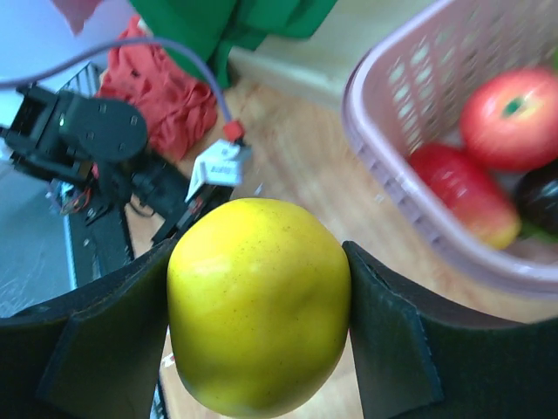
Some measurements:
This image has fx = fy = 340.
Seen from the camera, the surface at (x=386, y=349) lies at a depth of 92 mm.
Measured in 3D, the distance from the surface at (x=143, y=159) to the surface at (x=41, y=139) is 106 mm.
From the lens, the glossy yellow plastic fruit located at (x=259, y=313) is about 98 mm away.
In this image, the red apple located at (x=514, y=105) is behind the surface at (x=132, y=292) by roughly 143 mm.
